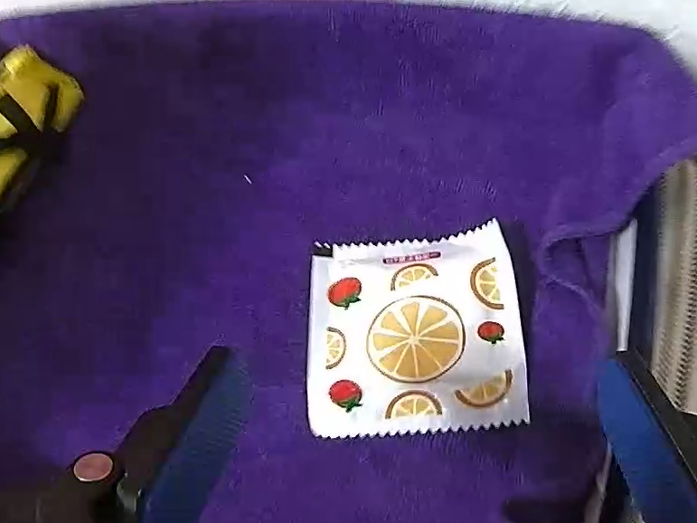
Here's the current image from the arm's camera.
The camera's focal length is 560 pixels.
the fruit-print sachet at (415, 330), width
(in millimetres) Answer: 65 mm, roughly.
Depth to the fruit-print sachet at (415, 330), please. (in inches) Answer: Looks like 6.4 in.
